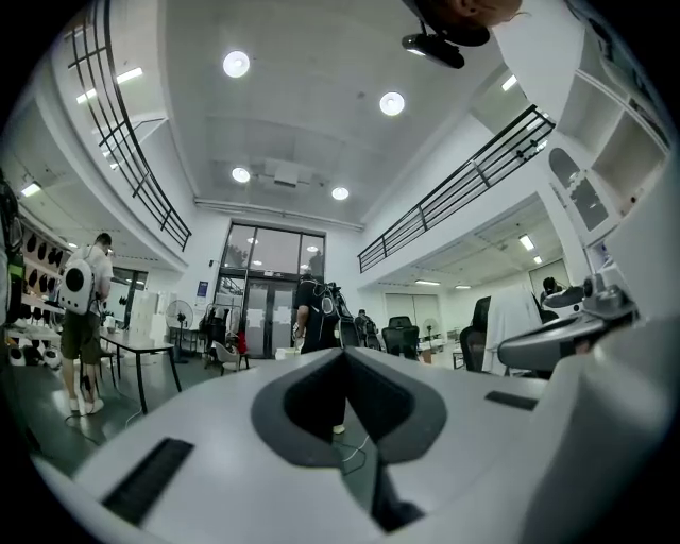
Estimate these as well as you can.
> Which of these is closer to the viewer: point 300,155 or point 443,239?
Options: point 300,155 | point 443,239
point 443,239
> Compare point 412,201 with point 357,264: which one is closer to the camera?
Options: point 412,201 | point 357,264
point 412,201
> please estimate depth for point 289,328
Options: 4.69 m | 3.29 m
4.69 m
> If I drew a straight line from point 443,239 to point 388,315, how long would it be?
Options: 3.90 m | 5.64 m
3.90 m
